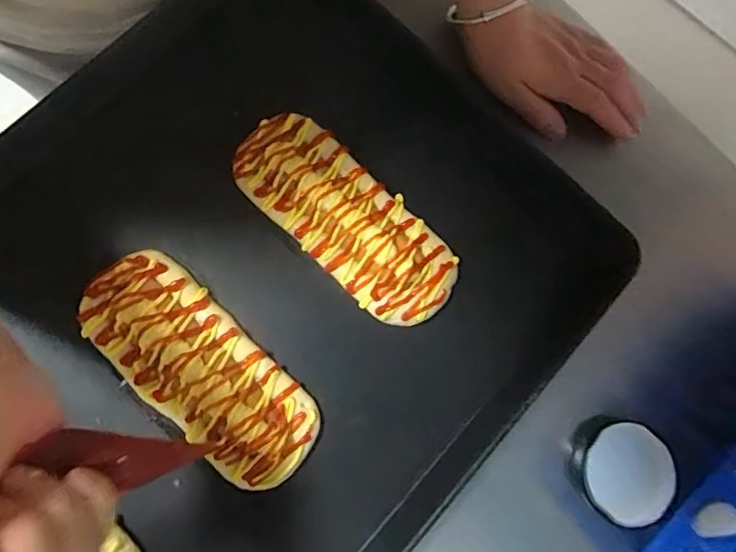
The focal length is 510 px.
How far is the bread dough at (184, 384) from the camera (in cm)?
35.3
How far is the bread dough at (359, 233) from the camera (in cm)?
38.2
